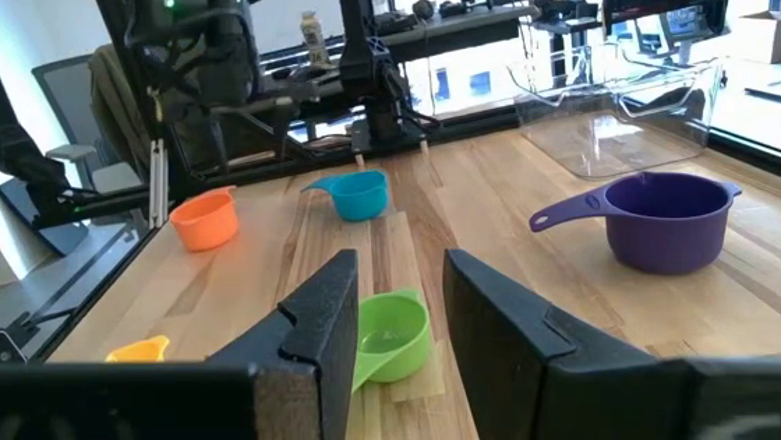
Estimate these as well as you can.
Suppose a half-photo thumbnail must include the handle at (587, 204). Which half, right or left, should it show? Right.
Laying a cloth over one half of the frame, left or right, which half leaves the purple cup at (653, 242) uncovered? Left.
A box must be placed so both the purple cup at (653, 242) and the green cup at (392, 319) are to its right in the image. Which one should it sit just beside, the green cup at (392, 319) or the purple cup at (653, 242)? The green cup.
Tearing strips off a print of this image starting at its bottom, which of the green cup at (392, 319) or the purple cup at (653, 242) is torn away first? The green cup.
If someone who confuses left with right were asked to point at the object on the left here, which would they point at, the handle at (587, 204) or the green cup at (392, 319)? The handle.
If you read the image row by row starting at the bottom edge, which of the green cup at (392, 319) or the handle at (587, 204) comes up first? The green cup.
